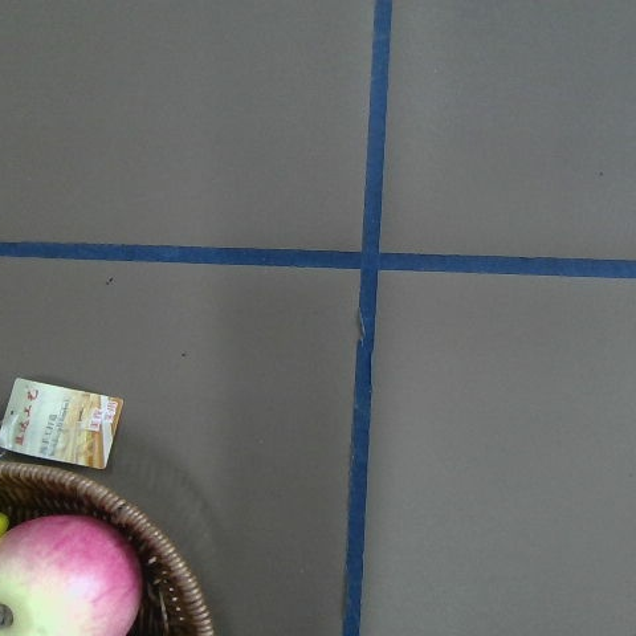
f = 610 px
1. What gripper opening do I need for the paper tag at <51, 423> in millimetres? Return JSON.
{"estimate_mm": 41}
2. How long does the paper tag at <51, 423> measure from end to end in millimetres? Return JSON.
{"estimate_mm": 70}
3. I want to know how far the pink fruit at <61, 575> is from the paper tag at <51, 423>. Report lengths in millimetres. Return JSON.
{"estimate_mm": 101}
